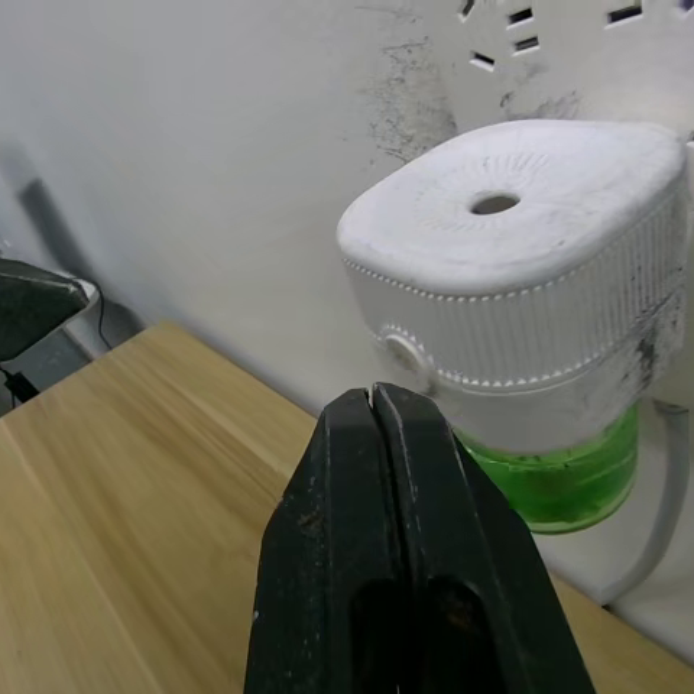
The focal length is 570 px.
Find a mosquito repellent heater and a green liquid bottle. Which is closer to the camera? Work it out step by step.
Mosquito repellent heater: pixel (515, 260), depth ≈ 8.8 cm
Green liquid bottle: pixel (566, 490), depth ≈ 12.4 cm
Comparison: 8.8 < 12.4
Closer to the camera: mosquito repellent heater
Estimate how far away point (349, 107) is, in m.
0.226
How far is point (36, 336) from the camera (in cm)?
13.0
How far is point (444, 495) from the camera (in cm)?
6.8
